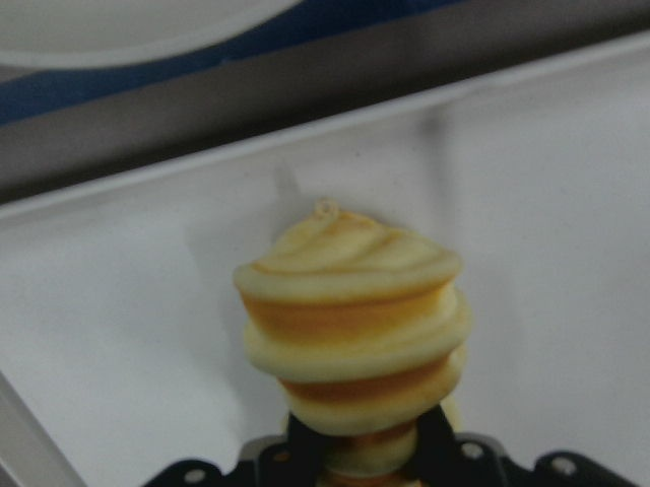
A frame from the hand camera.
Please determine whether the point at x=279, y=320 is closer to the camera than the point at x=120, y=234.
Yes.
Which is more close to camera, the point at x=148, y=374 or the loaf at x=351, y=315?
The loaf at x=351, y=315.
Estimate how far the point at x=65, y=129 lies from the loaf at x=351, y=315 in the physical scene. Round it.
9cm.
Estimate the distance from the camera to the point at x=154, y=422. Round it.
17cm.
